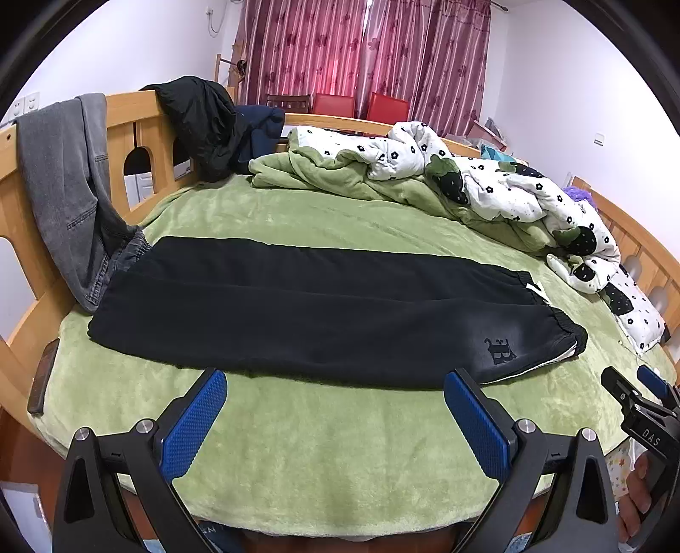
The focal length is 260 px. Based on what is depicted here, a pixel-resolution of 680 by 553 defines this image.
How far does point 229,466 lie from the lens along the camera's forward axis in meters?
0.22

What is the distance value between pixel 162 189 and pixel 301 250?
1.791ft

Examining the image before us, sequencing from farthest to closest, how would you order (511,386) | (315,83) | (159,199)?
(315,83) → (159,199) → (511,386)

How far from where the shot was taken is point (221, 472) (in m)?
0.21

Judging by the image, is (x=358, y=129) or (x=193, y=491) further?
(x=358, y=129)

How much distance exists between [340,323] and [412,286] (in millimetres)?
198

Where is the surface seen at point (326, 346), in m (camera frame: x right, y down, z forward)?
(-0.012, 0.067, 0.347)

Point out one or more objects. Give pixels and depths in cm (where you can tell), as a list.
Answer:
- black jacket (200, 123): 61.7 cm
- phone (43, 379)

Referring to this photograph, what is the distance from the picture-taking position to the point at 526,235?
727 millimetres

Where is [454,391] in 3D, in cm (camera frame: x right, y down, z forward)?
(5.2, 4.1, 10.0)

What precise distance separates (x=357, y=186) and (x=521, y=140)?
1912mm

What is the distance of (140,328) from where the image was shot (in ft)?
1.03

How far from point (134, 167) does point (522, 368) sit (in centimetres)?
104.5

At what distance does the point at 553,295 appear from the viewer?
57.8 centimetres

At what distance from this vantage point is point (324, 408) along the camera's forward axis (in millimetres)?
290

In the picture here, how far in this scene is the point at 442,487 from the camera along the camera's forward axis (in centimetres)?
22.2

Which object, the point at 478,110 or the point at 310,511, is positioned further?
the point at 478,110

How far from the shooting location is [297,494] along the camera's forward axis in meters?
0.21
